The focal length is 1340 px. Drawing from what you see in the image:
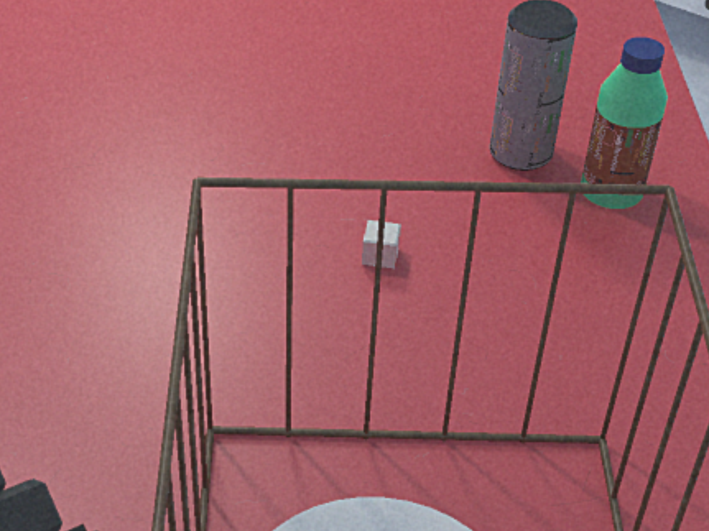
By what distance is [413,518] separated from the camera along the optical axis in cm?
84.0

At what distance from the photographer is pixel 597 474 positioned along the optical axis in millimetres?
891

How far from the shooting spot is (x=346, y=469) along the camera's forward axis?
88.4 centimetres

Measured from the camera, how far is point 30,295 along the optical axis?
0.993 m

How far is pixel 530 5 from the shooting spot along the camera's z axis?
1.062 m

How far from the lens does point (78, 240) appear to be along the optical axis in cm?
104.1

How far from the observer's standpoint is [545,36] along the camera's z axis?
103.6cm

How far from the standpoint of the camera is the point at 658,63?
3.341 feet

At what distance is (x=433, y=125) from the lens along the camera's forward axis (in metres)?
1.168
